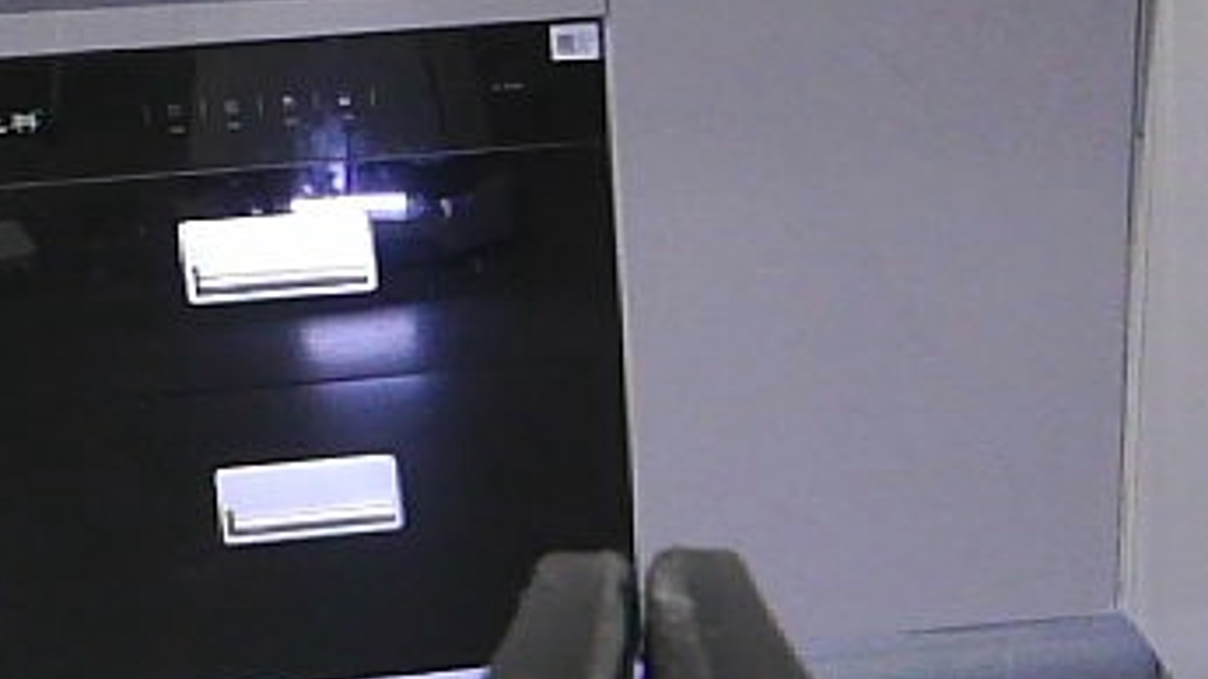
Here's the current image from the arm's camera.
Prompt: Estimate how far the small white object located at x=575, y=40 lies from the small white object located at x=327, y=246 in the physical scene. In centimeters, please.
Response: ~28.1 cm

